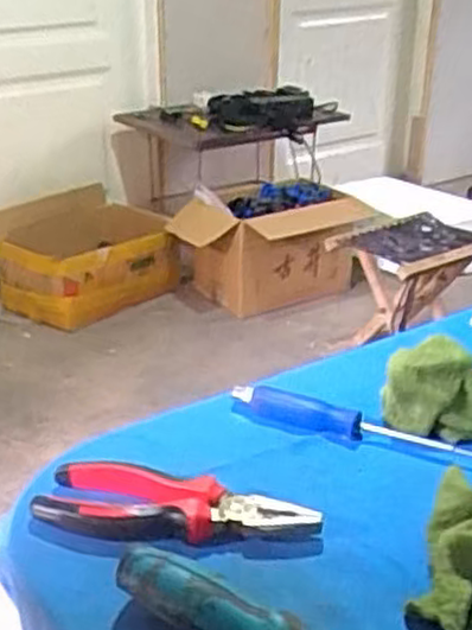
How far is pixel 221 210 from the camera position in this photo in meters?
2.205

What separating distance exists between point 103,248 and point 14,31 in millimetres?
619

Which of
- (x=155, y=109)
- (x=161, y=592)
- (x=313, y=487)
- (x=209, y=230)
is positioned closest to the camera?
(x=161, y=592)

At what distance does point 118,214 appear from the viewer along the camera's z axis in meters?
2.385

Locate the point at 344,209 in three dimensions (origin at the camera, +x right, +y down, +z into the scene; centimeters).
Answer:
(27.3, -26.8, 214.7)

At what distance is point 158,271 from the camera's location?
225.4 cm

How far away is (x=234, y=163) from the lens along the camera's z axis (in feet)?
8.877

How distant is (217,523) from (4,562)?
12.6 cm

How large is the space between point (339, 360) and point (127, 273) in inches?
62.36

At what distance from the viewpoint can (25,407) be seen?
1754 millimetres

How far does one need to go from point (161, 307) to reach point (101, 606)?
1875 mm

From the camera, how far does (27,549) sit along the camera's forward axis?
0.453 m

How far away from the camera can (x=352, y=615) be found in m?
0.416

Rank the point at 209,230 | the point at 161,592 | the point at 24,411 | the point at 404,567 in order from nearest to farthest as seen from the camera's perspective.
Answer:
the point at 161,592
the point at 404,567
the point at 24,411
the point at 209,230

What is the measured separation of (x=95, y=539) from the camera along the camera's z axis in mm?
456

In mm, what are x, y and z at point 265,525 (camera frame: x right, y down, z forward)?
(16, 116, 458)

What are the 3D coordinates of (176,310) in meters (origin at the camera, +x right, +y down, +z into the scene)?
(-0.166, -0.013, 2.280)

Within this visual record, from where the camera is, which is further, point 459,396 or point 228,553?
point 459,396

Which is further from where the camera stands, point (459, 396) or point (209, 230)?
point (209, 230)

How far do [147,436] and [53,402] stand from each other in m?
1.255

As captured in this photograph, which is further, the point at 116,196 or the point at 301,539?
the point at 116,196

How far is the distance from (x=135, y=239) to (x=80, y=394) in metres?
0.553

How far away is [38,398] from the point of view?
5.887 ft
